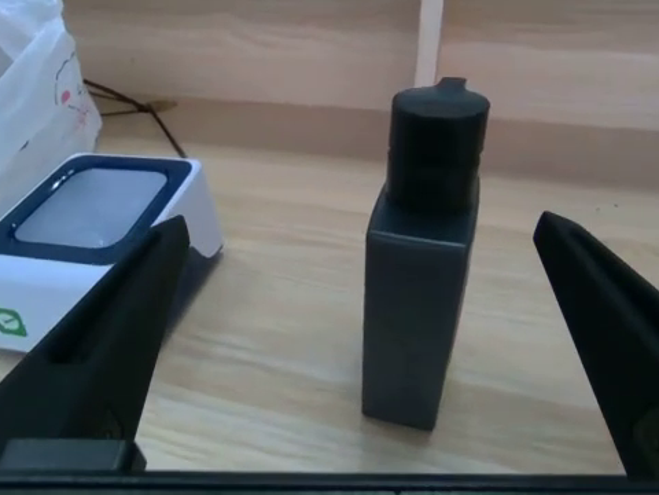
What distance separates the dark bottle located at column 423, row 303 from the camera?
[A] 0.153 metres
[B] 0.247 metres
[C] 0.399 metres
[D] 0.645 metres
A
What distance separates the spot at pixel column 563, row 76 from the camera?
[A] 0.639 metres
[B] 0.931 metres
[C] 0.439 metres
[D] 0.302 metres
C
What distance separates the spot at pixel column 236, row 129 from the camera?
[A] 0.490 metres
[B] 0.333 metres
A
